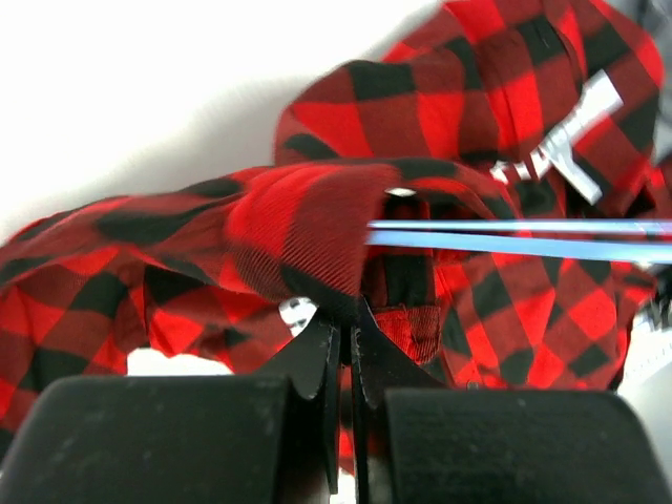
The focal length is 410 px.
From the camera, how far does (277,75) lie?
0.31m

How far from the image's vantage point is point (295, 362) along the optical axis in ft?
0.28

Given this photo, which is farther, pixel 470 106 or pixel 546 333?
pixel 546 333

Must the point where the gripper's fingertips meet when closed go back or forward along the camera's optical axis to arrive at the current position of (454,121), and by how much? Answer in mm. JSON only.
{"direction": "forward", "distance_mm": 119}

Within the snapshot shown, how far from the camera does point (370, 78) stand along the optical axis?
0.23 meters

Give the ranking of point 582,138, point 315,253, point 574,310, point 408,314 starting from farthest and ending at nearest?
point 574,310, point 582,138, point 408,314, point 315,253

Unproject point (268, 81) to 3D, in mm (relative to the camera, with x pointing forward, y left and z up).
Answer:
(313, 56, 131)

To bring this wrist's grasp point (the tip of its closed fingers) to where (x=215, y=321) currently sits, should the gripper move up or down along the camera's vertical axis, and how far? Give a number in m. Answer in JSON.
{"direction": "down", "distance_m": 0.032}

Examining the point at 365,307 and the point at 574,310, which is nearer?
the point at 365,307

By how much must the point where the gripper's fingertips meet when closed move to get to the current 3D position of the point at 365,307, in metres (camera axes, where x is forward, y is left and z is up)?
(-0.020, -0.007, 0.002)

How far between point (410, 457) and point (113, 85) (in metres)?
0.34

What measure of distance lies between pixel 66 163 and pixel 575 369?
0.50 m

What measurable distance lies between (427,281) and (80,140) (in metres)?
0.28

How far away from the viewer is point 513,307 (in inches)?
14.93

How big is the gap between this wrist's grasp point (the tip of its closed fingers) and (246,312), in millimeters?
170

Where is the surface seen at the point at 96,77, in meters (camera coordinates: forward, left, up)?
(0.286, 0.173, 0.124)

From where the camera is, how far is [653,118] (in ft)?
1.09

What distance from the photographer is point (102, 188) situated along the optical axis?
0.30m

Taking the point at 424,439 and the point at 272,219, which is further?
the point at 272,219

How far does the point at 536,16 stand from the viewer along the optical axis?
304 mm

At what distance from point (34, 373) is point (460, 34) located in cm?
41.4

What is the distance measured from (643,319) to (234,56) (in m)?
0.50

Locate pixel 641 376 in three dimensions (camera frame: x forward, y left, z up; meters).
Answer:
(0.482, -0.356, -0.147)

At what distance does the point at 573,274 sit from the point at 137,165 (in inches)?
15.96

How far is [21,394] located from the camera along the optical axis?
1.044 ft

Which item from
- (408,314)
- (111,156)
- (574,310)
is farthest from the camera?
(574,310)

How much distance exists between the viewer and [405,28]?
1.074 ft
